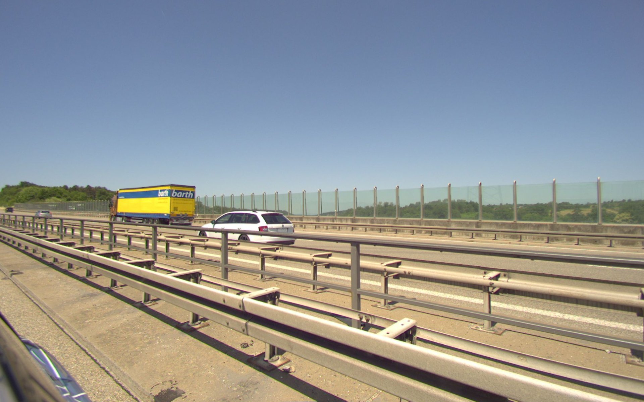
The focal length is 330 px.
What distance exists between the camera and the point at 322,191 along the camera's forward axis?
3097 centimetres

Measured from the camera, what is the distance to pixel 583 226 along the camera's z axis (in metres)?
18.3

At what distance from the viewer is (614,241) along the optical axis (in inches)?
686

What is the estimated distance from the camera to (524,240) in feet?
65.8

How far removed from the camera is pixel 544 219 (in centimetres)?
1949

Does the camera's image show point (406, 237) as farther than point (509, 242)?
Yes

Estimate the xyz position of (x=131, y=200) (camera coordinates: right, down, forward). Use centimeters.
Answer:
(-2091, 12, 3776)

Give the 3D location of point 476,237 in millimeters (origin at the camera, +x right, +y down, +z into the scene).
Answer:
(10422, 2401, 21837)

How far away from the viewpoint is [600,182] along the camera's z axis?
708 inches

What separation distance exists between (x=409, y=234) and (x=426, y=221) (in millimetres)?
1623

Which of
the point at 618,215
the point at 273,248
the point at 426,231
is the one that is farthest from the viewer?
the point at 426,231

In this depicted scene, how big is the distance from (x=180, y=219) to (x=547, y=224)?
27762 mm

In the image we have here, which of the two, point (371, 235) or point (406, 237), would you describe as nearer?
point (371, 235)

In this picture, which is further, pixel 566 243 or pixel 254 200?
pixel 254 200

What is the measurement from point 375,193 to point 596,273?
19.1m

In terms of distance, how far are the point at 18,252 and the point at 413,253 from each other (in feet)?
43.8

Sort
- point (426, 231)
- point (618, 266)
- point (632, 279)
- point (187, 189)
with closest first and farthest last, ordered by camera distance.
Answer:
point (632, 279), point (618, 266), point (426, 231), point (187, 189)

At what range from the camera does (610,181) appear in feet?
57.9

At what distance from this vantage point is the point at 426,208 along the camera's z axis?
24.1 meters

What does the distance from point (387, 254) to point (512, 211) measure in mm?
15476

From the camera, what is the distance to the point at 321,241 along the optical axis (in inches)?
360

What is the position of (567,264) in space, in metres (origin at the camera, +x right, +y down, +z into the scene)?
(7.81, 1.97, 10.44)

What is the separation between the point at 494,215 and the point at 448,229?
2852 millimetres
